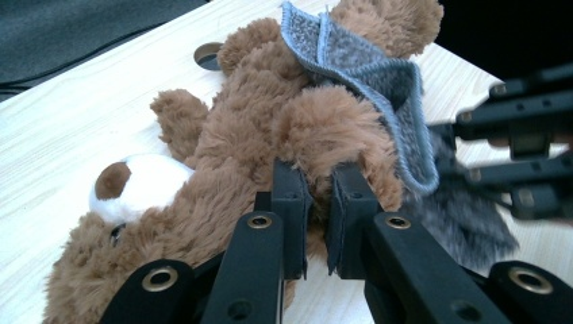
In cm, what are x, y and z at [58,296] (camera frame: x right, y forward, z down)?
(-11.9, 15.2, 7.0)

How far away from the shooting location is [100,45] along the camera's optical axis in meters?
1.189

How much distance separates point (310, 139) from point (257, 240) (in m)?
0.045

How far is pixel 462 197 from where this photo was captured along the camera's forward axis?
0.158m

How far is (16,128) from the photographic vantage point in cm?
26.4

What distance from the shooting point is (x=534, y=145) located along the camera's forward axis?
0.153m

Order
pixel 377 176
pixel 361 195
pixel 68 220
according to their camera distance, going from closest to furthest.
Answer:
pixel 361 195, pixel 377 176, pixel 68 220

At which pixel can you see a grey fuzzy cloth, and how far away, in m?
(379, 74), 0.151 m

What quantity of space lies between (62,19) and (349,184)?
1.622 m

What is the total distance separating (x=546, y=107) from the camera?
0.140 m

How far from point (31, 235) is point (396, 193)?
261mm

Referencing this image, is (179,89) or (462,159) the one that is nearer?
(179,89)

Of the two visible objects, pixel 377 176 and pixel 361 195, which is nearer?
pixel 361 195

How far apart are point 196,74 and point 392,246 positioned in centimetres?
31.4

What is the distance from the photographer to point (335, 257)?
0.087m

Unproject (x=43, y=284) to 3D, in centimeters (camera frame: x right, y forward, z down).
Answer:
(-17.0, 20.4, 8.6)

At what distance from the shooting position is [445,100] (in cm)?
36.2

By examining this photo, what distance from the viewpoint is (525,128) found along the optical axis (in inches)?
5.83
